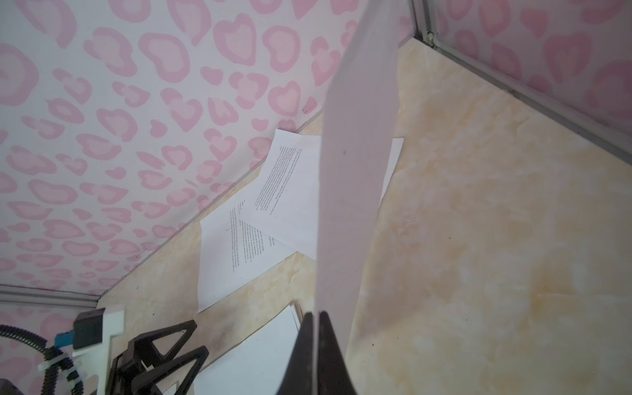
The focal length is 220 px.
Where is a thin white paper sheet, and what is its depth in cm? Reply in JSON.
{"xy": [279, 210], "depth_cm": 42.1}
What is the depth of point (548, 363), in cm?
18.1
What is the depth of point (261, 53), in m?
0.395
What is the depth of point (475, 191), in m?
0.259
